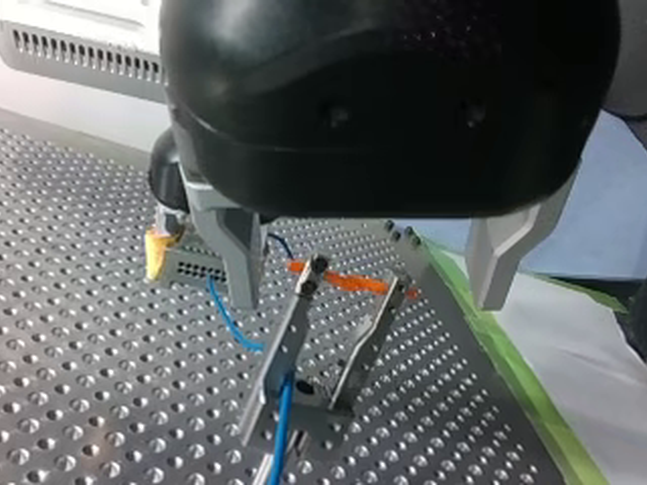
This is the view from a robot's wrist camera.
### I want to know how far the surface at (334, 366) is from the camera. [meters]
Around 0.436 m

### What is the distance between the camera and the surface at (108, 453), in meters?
Around 0.292 m

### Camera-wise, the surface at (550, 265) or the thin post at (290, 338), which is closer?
The thin post at (290, 338)

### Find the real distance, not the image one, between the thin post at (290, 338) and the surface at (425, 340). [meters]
Around 0.379 m

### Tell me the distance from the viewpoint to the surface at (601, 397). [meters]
Around 0.562 m

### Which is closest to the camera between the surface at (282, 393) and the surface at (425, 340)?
The surface at (282, 393)

